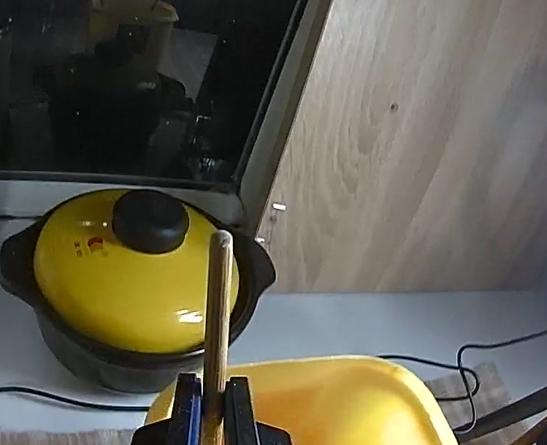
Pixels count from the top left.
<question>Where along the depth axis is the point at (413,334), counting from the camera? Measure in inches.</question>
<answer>18.8</answer>
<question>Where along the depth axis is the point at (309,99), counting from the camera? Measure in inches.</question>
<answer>13.4</answer>
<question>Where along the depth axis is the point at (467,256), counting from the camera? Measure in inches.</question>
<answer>21.4</answer>
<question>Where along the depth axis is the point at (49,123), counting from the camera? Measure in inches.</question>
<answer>15.1</answer>
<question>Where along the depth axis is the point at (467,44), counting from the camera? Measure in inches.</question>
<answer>14.3</answer>
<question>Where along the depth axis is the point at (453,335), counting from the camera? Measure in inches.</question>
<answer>19.8</answer>
